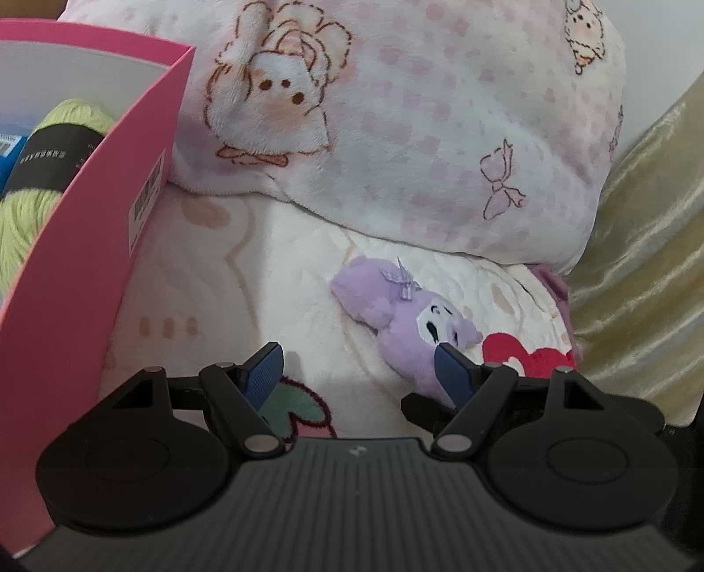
Tell which is farther away: pixel x=98, y=422 or pixel x=449, y=190. Reply in plain English.
Answer:
As for pixel x=98, y=422 and pixel x=449, y=190, the farther away is pixel x=449, y=190.
Does pixel x=402, y=143 or pixel x=406, y=321 sit farther from the camera? Reply in plain English.
Answer:
Seen from the camera, of pixel x=402, y=143 and pixel x=406, y=321 the further one is pixel x=402, y=143.
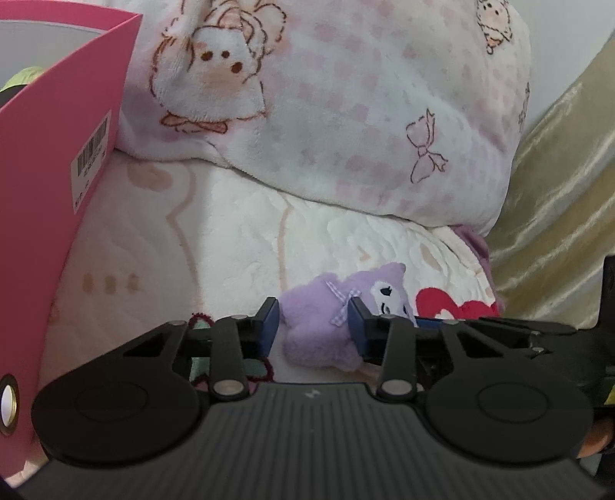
Tell which is farther away: pixel x=115, y=367 or pixel x=271, y=253. Reply in plain English.
Answer:
As for pixel x=115, y=367 and pixel x=271, y=253, the farther away is pixel x=271, y=253.
Does pixel x=462, y=316 or pixel x=270, y=8 sit farther from the camera? Reply in plain English.
Answer:
Seen from the camera, of pixel x=462, y=316 and pixel x=270, y=8 the further one is pixel x=462, y=316.
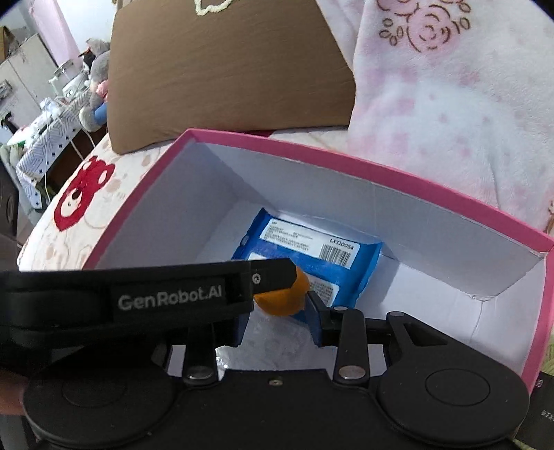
Tell which is farther away: pixel x=452, y=54 or pixel x=195, y=349. Reply in plain English.
Answer:
As for pixel x=452, y=54 and pixel x=195, y=349, the farther away is pixel x=452, y=54.
Does pixel x=232, y=248 or pixel x=244, y=297 sit farther from the camera? Reply in plain English.
Answer:
Seen from the camera, of pixel x=232, y=248 and pixel x=244, y=297 the further one is pixel x=232, y=248.
